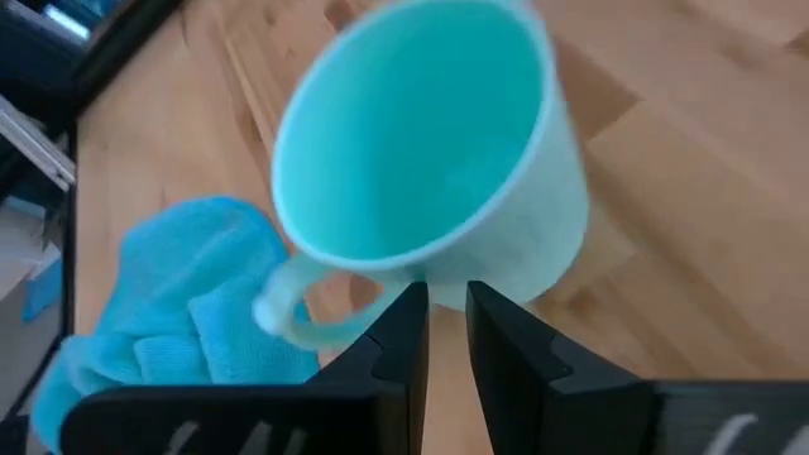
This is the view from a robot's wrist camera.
How much does the wrist need to advance for the fingertips to be even with the light turquoise mug at (431, 188)?
7.3 cm
In the end effector frame, what up/down move lines me up with the light turquoise mug at (431, 188)?
1.0 cm up
Side offset from my fingertips to the light turquoise mug at (431, 188)?
0.2 cm to the left
